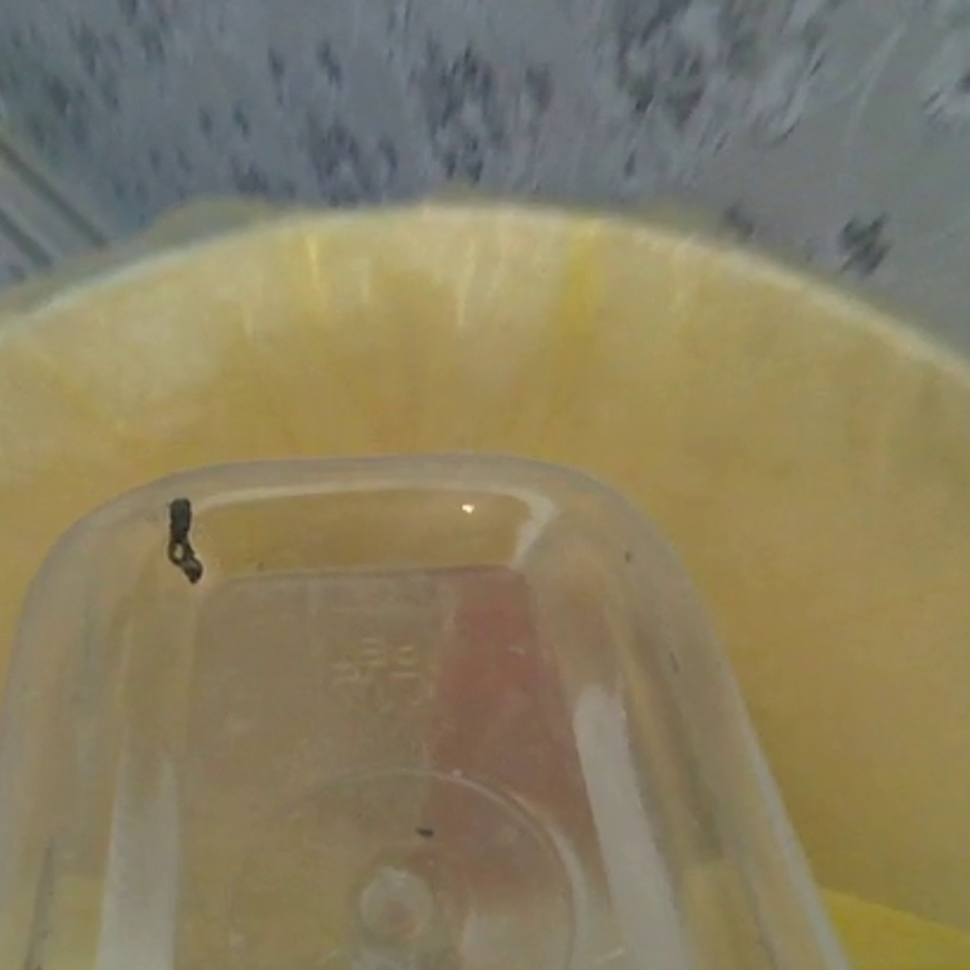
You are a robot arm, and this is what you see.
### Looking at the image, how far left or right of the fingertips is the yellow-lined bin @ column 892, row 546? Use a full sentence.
In the left-right direction, the yellow-lined bin @ column 892, row 546 is displaced from the claw by 96 millimetres to the right.

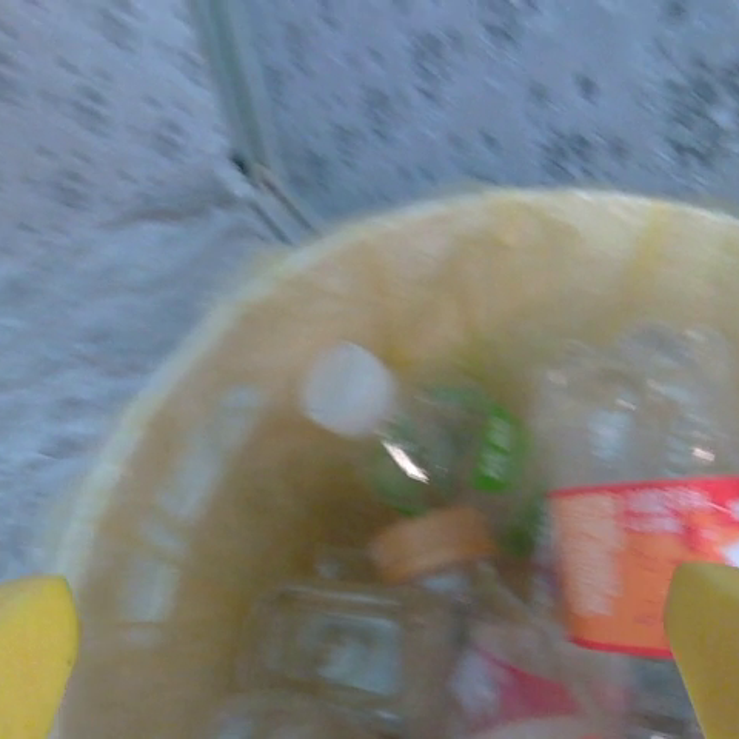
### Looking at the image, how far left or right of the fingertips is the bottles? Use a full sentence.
In the left-right direction, the bottles are displaced from the claw by 68 millimetres to the right.

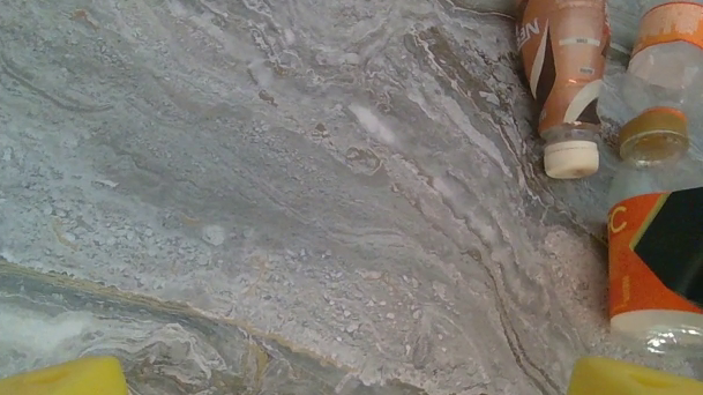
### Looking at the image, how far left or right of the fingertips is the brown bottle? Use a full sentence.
In the left-right direction, the brown bottle is displaced from the claw by 139 millimetres to the right.

